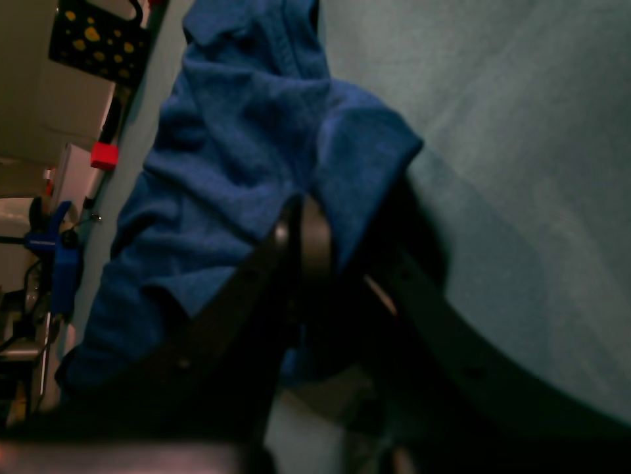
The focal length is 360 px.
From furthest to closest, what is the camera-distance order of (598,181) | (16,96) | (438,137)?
1. (16,96)
2. (438,137)
3. (598,181)

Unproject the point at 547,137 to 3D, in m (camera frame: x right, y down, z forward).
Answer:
(0.059, -0.025, 0.090)

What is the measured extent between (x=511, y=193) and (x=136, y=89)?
51.5cm

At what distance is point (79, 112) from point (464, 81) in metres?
0.77

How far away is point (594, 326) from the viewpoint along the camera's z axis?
0.08 metres

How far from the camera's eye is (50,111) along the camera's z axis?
0.66 m

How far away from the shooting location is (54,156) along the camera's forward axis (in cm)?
71.7

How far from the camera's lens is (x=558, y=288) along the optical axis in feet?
0.28

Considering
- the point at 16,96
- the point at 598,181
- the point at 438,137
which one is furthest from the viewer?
the point at 16,96

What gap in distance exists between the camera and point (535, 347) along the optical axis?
8.7cm

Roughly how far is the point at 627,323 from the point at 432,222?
0.181ft

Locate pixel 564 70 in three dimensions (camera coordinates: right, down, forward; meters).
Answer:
(0.063, -0.042, 0.088)

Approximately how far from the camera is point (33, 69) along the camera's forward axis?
614 mm

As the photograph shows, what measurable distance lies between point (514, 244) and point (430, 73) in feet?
0.21

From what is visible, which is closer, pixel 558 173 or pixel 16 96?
pixel 558 173

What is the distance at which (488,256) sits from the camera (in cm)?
9.8

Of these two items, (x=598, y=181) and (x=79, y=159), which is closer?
(x=598, y=181)

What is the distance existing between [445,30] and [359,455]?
150mm

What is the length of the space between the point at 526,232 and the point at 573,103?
0.110 feet

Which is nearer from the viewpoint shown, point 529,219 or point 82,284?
point 529,219

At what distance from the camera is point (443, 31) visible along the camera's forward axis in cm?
11.8

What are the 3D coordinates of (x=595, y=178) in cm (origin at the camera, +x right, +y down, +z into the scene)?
(6.5, -1.4, 8.1)

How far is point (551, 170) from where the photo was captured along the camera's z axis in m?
0.09
